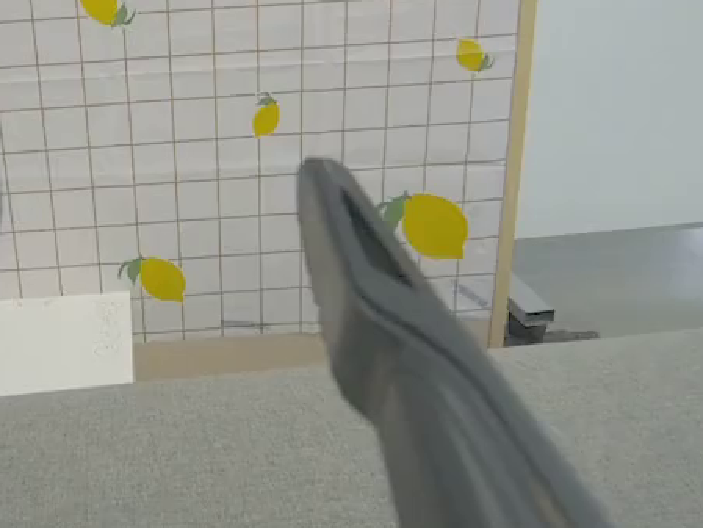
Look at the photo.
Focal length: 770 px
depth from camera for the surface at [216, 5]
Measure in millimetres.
786 mm

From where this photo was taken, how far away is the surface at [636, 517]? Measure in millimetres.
373 mm

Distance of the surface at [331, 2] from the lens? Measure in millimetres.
823 mm

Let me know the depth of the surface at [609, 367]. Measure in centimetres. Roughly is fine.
49 cm

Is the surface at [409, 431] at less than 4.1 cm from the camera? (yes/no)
no

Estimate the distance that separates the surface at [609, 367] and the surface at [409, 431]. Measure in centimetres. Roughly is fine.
42 cm

